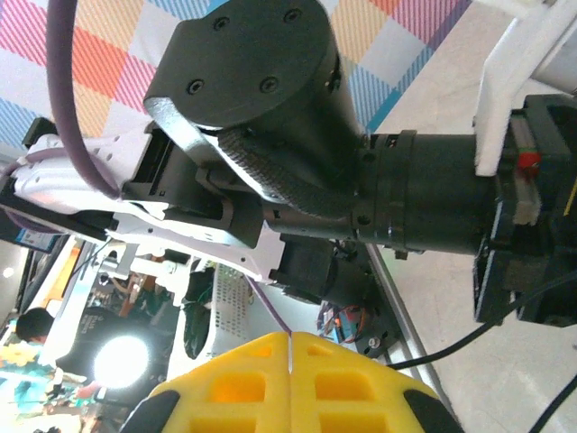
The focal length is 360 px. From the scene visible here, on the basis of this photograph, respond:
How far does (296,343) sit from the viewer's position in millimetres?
83

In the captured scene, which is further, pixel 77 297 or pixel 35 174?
pixel 77 297

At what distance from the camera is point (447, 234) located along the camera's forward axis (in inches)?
6.03

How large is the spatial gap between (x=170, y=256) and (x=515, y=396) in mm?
1304

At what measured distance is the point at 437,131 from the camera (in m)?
0.489

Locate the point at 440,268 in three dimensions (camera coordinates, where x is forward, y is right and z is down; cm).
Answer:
(40.2, 17.8, 5.8)

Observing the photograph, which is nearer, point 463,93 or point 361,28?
point 463,93

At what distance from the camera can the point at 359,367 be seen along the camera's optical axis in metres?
0.071

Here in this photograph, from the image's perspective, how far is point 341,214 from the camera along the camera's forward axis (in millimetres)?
154

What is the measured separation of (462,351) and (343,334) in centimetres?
17.7

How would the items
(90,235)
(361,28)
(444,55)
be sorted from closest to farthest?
1. (90,235)
2. (444,55)
3. (361,28)

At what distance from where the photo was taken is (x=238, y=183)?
17.3 cm

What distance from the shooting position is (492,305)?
0.455ft

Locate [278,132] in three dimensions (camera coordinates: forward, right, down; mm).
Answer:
(107, -2, -26)

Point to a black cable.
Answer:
(451,347)

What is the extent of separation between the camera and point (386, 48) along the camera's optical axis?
2.004ft

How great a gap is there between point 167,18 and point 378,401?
0.634m

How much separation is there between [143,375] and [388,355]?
3.285ft
